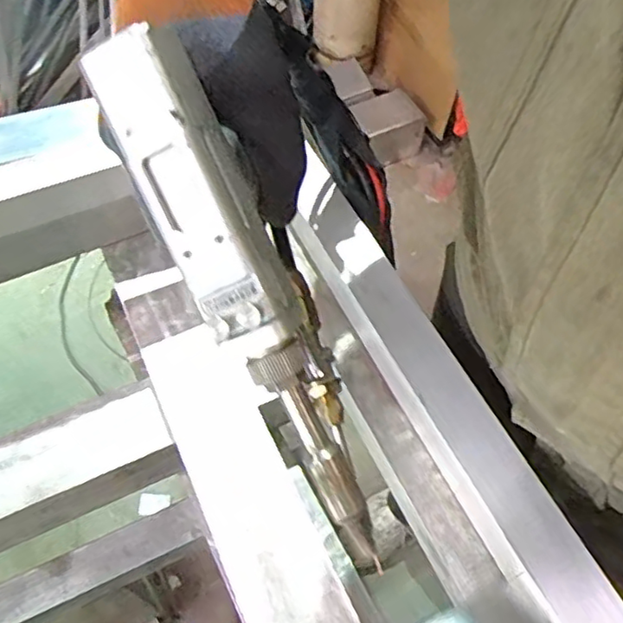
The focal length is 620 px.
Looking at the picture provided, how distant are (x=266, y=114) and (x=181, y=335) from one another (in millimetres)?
526

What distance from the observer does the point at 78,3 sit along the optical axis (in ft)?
6.760

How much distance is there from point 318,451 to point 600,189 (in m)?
0.154

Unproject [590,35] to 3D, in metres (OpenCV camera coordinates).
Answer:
(0.087, -0.086, 0.191)

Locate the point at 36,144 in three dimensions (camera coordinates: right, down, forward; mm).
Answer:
(-324, -197, 727)

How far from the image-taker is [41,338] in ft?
5.335

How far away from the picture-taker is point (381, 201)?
626 millimetres

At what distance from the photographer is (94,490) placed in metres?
0.753

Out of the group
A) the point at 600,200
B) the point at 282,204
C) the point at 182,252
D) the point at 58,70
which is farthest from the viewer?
the point at 58,70

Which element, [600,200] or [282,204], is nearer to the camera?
[600,200]

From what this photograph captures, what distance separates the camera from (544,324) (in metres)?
0.248

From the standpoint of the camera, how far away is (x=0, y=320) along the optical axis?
1622mm

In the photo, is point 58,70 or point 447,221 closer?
point 447,221

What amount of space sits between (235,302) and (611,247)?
0.143 meters

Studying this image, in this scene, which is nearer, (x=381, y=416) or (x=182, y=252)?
(x=182, y=252)

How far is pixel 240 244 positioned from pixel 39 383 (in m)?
1.504

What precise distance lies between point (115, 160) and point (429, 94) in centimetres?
126.6

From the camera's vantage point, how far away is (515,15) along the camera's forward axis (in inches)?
8.31

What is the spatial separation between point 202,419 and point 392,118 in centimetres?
123.5

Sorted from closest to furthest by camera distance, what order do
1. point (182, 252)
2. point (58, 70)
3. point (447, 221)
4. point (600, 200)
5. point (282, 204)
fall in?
1. point (600, 200)
2. point (182, 252)
3. point (282, 204)
4. point (447, 221)
5. point (58, 70)

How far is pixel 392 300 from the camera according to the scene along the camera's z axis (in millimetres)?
586

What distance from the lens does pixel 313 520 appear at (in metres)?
0.791

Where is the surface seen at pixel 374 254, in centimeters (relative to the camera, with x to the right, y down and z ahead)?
(6.2, -5.6, 60.6)
